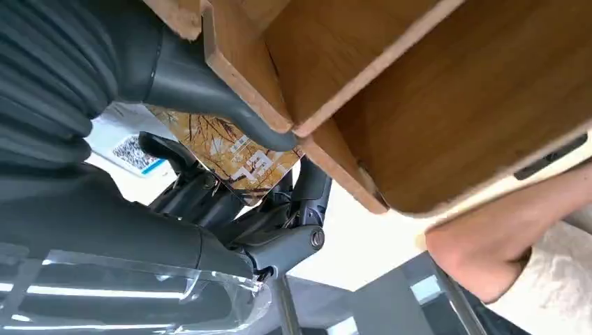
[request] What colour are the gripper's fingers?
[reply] The gripper's fingers are black.
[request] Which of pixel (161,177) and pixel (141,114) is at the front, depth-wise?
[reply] pixel (141,114)
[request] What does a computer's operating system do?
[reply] It manages the computer's hardware and lets other programs run on it.
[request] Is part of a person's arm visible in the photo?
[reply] Yes, part of a person's bare arm is visible.
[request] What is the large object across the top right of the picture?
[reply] A wooden compartment or shelf unit
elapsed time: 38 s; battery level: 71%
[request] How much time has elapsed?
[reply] The elapsed time is 38 seconds.
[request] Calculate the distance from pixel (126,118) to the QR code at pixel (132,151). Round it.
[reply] about 1 inch
